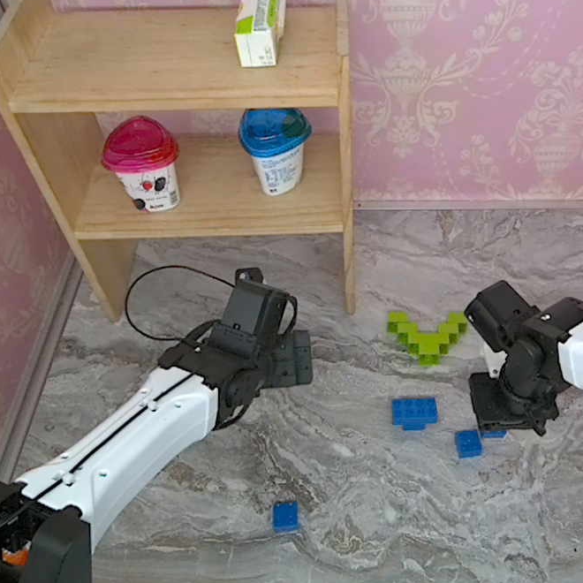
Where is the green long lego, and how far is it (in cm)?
(431, 348), 100.1 cm
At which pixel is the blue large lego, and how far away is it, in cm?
(408, 413), 92.8 cm
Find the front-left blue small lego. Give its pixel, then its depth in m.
(285, 516), 0.853 m
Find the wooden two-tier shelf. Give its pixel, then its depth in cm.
(48, 99), 73.9 cm
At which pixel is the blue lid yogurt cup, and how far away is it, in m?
(276, 139), 0.871 m
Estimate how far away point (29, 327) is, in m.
1.088
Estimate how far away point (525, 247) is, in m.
1.171
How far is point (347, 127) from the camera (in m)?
0.778
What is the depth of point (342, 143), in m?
0.796
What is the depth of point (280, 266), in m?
1.141
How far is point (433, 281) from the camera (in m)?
1.121
